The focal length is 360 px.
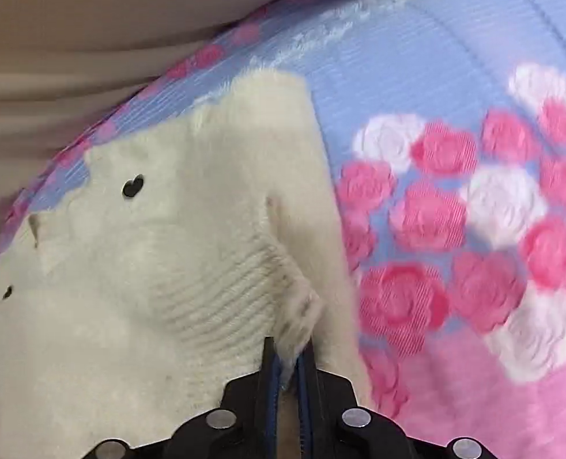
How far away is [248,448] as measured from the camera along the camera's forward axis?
6.9cm

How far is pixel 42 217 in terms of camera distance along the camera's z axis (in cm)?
32.2

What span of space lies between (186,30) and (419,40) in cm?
22.8

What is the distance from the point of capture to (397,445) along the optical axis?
0.208 feet

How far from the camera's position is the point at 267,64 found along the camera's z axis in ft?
0.856

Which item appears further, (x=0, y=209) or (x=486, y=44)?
(x=0, y=209)

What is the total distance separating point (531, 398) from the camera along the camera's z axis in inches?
3.70

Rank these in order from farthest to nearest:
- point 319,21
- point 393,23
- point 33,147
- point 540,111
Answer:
point 33,147 > point 319,21 > point 393,23 > point 540,111

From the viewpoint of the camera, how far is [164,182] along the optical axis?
0.716ft

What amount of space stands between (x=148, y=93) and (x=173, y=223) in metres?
0.234

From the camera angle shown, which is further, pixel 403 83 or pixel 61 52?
pixel 61 52

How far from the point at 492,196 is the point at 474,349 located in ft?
0.216

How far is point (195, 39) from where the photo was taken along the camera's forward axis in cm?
32.9

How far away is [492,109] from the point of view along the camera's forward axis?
0.151m

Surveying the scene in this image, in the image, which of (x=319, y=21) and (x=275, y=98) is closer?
(x=275, y=98)

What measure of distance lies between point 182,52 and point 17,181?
0.311 meters

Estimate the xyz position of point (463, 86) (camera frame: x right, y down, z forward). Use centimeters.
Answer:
(9.6, -7.9, 16.4)

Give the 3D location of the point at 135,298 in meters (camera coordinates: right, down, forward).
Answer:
(-0.084, 0.038, 0.188)

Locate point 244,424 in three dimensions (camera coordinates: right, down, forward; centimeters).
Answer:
(-1.0, 4.7, 7.6)

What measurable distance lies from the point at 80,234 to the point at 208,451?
248 millimetres

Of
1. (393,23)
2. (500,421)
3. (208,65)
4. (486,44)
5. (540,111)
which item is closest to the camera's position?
(500,421)

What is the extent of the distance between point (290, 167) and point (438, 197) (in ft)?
0.221

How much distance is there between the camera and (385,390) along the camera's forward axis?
121 mm
